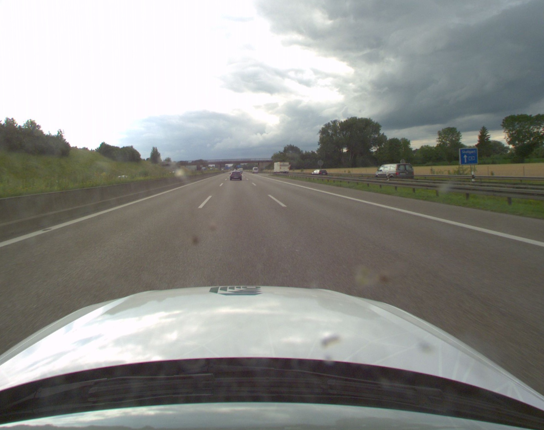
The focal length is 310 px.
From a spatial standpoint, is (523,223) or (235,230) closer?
(235,230)

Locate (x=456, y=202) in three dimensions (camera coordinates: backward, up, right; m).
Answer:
(-14.15, 0.62, 7.48)

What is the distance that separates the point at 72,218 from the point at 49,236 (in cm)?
329

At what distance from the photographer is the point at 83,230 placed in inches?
315

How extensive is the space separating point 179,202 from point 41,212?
6866 mm

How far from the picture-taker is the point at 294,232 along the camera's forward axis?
779 cm

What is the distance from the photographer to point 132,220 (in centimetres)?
952

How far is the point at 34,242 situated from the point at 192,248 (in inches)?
151

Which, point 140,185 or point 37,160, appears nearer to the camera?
point 140,185

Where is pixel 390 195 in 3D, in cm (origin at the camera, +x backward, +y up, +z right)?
(-1900, 123, 661)

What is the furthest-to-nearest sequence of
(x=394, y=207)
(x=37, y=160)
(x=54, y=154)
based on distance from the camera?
(x=54, y=154) → (x=37, y=160) → (x=394, y=207)

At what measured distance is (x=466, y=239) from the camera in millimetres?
7458

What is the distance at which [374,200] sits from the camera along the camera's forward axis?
1559 centimetres

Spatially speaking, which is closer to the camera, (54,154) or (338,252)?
(338,252)

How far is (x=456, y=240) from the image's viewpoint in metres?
7.22

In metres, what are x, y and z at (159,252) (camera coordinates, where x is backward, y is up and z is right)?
(-5.87, -0.70, -2.16)

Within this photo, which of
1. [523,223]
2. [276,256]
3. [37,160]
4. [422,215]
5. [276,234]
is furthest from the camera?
[37,160]

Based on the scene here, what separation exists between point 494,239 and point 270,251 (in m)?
4.88

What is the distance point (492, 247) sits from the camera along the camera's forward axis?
22.1 ft

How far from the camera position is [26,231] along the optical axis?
781 cm

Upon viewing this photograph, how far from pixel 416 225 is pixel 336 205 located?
15.3 ft

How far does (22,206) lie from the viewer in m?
7.82

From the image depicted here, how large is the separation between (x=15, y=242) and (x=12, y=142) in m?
62.0
